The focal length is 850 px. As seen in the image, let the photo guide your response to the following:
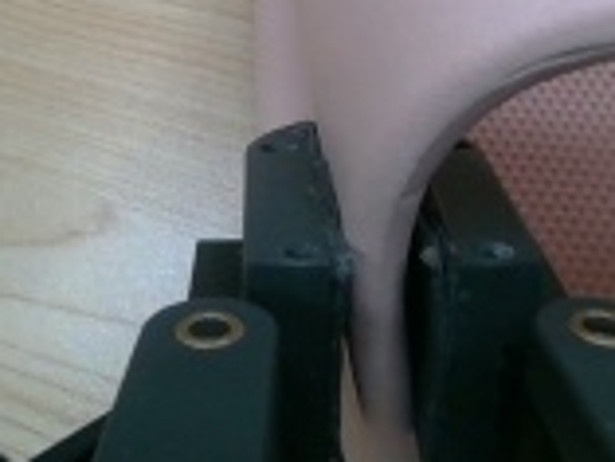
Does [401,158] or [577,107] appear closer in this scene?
[401,158]

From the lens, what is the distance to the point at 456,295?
0.075m

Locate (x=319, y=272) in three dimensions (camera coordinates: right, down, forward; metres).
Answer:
(0.001, 0.003, 0.076)

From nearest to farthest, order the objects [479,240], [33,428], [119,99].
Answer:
[479,240] < [33,428] < [119,99]

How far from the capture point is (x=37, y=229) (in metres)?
0.148

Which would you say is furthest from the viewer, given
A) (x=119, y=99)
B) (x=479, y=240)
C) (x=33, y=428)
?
(x=119, y=99)

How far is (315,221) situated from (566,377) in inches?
1.06

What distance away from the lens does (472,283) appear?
7.5cm

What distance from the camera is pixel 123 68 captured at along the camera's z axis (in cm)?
15.9

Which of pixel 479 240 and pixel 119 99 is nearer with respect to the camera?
pixel 479 240

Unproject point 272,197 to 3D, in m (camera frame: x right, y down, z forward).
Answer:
(-0.004, -0.003, 0.085)

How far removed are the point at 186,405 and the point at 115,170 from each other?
95 millimetres

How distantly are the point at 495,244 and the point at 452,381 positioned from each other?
0.043 ft

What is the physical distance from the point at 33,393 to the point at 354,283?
7.6cm

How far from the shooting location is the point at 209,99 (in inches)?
6.13

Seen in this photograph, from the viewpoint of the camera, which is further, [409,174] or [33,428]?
[33,428]

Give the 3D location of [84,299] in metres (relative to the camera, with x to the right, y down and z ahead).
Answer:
(-0.037, 0.011, 0.143)

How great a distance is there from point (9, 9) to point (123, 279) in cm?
6.3

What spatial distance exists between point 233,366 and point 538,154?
0.090m

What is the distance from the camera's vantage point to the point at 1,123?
156 millimetres

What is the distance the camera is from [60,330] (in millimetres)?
141

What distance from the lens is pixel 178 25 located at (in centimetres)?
16.2

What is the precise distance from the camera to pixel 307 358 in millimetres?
79
